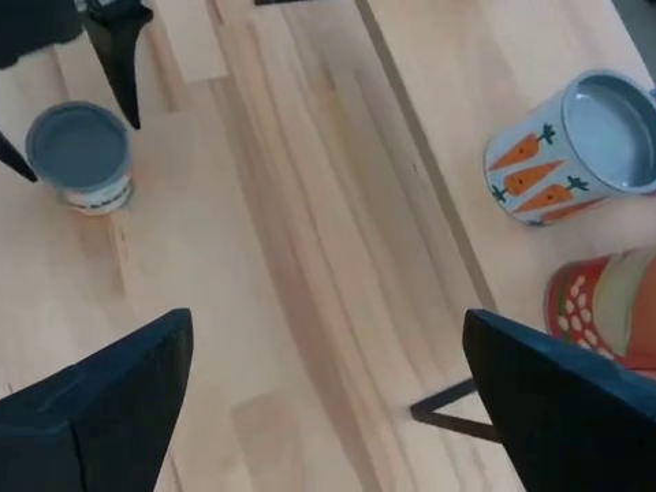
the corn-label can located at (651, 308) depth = 20.0 cm.
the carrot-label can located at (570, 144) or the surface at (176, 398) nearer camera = The surface at (176, 398).
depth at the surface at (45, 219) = 31.4 cm.
